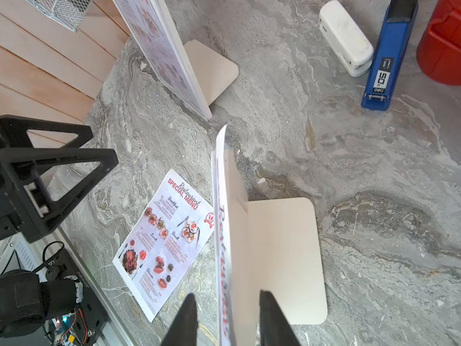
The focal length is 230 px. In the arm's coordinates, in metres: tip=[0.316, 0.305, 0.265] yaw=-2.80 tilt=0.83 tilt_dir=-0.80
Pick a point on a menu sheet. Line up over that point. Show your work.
Menu sheet: pixel (158, 250)
Going straight down, the gripper lands at: (232, 306)
Error right in the picture ~ -0.256 m
Error up in the picture ~ 0.010 m
Picture right, in the arm's axes = (cos(yaw), sin(yaw)) = (cos(-2.80), sin(-2.80)) = (-0.942, -0.335)
Picture up, in the arm's axes = (-sin(yaw), cos(yaw)) = (0.335, -0.942)
Move = error right * picture right + error up * picture up = -0.256 * (-0.942, -0.335) + 0.010 * (0.335, -0.942) = (0.245, 0.076) m
New position = tip + move = (0.316, 0.305) + (0.245, 0.076) = (0.561, 0.381) m
Length of the move = sqrt(0.245**2 + 0.076**2) = 0.257 m
Lined up before moving (within 0.02 m)? 0.257 >= 0.02, so no
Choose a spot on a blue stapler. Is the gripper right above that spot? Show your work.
Blue stapler: pixel (401, 13)
Going straight down, the gripper lands at: (232, 306)
Error right in the picture ~ 0.136 m
Error up in the picture ~ 0.271 m
Picture right, in the arm's axes = (cos(yaw), sin(yaw)) = (cos(-2.80), sin(-2.80)) = (-0.942, -0.335)
Picture up, in the arm's axes = (-sin(yaw), cos(yaw)) = (0.335, -0.942)
Move = error right * picture right + error up * picture up = 0.136 * (-0.942, -0.335) + 0.271 * (0.335, -0.942) = (-0.037, -0.301) m
New position = tip + move = (0.316, 0.305) + (-0.037, -0.301) = (0.279, 0.004) m
Length of the move = sqrt((-0.037)**2 + (-0.301)**2) = 0.303 m
Lined up (within 0.02 m)? 0.303 >= 0.02, so no
